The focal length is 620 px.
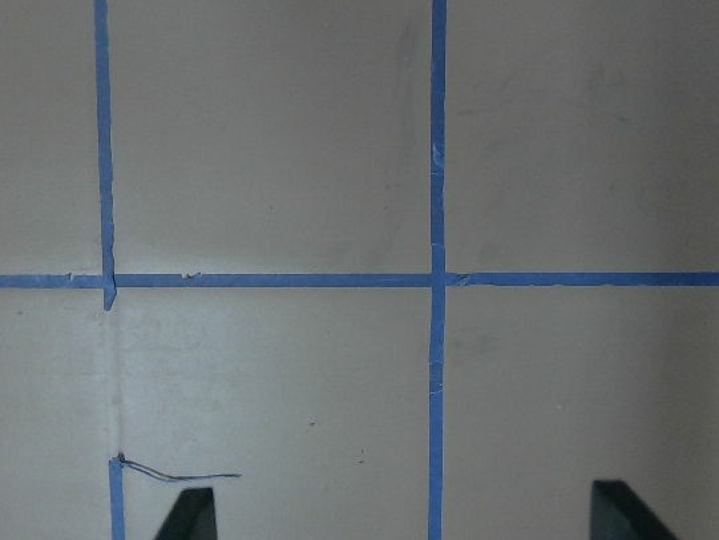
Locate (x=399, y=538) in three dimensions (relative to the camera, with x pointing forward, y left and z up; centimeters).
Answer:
(47.4, -3.1, -20.6)

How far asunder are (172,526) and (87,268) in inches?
14.91

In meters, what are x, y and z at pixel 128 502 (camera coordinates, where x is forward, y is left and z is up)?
(0.477, 0.180, -0.181)

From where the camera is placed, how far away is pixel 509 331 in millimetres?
457

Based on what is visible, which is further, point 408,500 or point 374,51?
point 408,500

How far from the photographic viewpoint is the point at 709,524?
466 mm

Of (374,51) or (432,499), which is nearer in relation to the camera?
(374,51)

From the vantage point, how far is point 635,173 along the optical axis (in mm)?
443

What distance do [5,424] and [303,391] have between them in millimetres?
234

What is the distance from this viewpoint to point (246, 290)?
45.9cm

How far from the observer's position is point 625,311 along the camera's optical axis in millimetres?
453

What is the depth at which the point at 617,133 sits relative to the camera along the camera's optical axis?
44.1 centimetres

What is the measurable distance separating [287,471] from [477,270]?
21.0cm

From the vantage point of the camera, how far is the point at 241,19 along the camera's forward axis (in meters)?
0.441

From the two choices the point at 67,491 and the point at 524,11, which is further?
the point at 67,491

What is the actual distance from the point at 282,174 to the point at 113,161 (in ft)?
0.409

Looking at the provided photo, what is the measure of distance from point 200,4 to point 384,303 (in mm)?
252

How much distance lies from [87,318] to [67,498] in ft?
0.473

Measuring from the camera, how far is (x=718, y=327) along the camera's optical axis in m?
0.452

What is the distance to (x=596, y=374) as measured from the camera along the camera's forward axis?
458 mm

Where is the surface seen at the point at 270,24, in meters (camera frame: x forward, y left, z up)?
(0.441, 0.063, 0.174)
